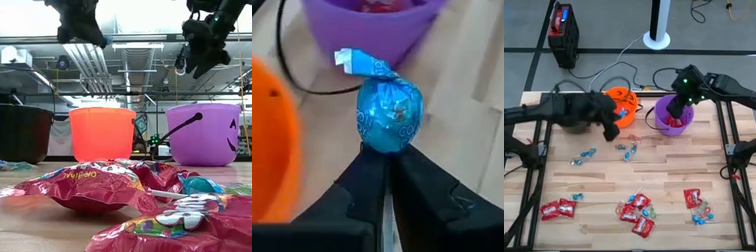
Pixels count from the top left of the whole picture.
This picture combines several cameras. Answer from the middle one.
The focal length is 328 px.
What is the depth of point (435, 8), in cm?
31.1
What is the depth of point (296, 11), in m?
0.47
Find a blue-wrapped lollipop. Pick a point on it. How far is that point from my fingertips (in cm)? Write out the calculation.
Where the fingertips would meet: pixel (388, 155), depth: about 11.0 cm
Blue-wrapped lollipop: pixel (388, 113), depth: about 9.7 cm
Forward = object depth - fingertip depth = 9.7 - 11.0 = -1.3 cm
Right of the fingertips: about -0.1 cm
Down from the fingertips: about -1.4 cm
Straight-line distance = sqrt(forward^2 + right^2 + down^2) = sqrt((-1.3)^2 + (-0.1)^2 + (-1.4)^2) = 1.9 cm
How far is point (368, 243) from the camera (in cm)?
3.6
